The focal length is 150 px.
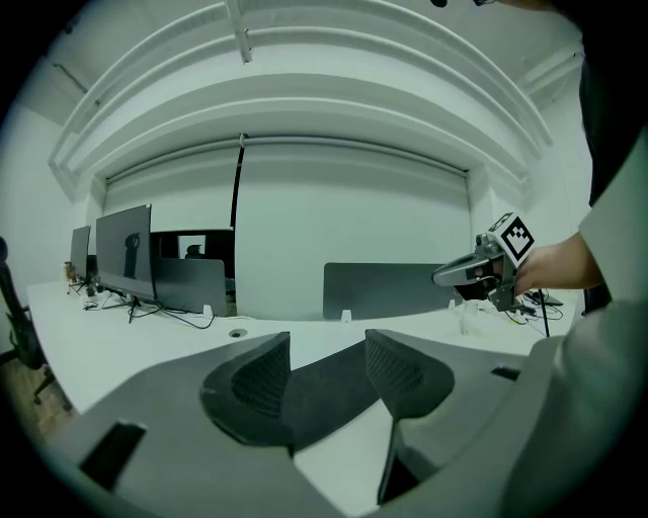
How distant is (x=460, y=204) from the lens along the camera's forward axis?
956 millimetres

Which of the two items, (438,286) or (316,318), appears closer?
(438,286)

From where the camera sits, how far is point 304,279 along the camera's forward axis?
2.864 feet

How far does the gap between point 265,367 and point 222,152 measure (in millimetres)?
1254

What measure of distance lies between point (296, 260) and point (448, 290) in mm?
846

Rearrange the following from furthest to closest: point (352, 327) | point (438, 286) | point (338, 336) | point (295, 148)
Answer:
point (295, 148), point (438, 286), point (352, 327), point (338, 336)

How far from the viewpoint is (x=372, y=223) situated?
0.895m

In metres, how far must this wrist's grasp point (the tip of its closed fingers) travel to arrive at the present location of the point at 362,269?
0.521

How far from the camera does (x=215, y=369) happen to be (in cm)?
4.2

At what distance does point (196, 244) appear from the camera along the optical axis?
6.855 ft

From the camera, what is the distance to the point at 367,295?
2.043 ft

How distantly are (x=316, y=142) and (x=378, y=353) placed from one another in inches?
42.73

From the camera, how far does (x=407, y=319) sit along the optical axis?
0.623 metres

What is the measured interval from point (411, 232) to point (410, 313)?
0.532 metres

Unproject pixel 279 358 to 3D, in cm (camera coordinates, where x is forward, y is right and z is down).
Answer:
(7.5, -2.6, 5.7)

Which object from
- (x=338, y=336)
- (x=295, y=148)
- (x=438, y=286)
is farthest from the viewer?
(x=295, y=148)

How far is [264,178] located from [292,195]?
8.16 inches

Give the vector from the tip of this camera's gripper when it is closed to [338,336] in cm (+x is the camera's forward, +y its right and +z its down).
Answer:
(40.7, 3.8, 23.2)

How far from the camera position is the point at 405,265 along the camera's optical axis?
0.630m

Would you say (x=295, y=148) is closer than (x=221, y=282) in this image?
No

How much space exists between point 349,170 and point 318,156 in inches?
8.45

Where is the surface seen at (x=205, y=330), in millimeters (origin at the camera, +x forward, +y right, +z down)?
(456, -454, 274)

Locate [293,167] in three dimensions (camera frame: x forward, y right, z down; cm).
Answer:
(84.0, -19.8, -54.8)

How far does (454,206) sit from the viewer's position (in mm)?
950

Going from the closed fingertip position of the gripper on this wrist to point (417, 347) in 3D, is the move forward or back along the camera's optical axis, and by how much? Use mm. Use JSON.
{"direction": "back", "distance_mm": 51}

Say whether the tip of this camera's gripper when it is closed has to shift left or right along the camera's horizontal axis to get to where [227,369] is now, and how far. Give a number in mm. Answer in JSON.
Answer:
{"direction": "left", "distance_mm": 45}
